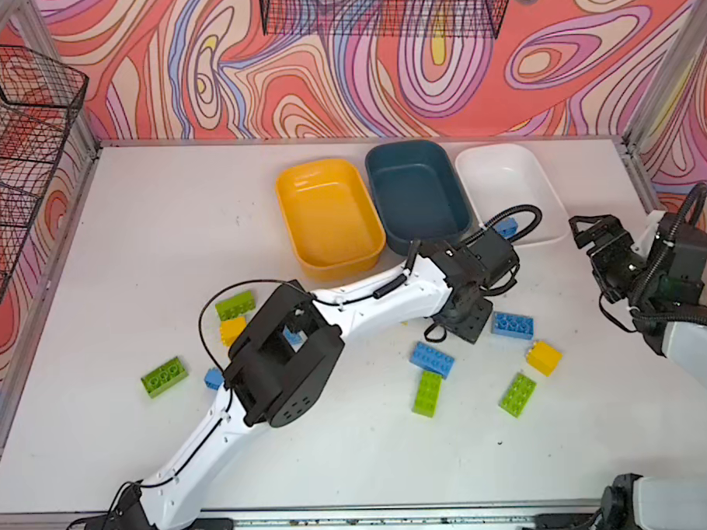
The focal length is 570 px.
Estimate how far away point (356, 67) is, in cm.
115.7
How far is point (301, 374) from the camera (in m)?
0.546
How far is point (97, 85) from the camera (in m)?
1.171
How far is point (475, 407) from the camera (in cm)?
86.9
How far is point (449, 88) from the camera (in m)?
1.197
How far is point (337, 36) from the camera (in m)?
1.108
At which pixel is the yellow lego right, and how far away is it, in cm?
(542, 357), 90.9 cm
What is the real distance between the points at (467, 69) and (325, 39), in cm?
29.9
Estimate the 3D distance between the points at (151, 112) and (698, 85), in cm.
109.8
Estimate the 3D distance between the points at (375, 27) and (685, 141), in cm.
64.7
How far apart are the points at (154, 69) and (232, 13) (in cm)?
21.2
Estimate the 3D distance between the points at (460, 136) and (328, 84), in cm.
32.7
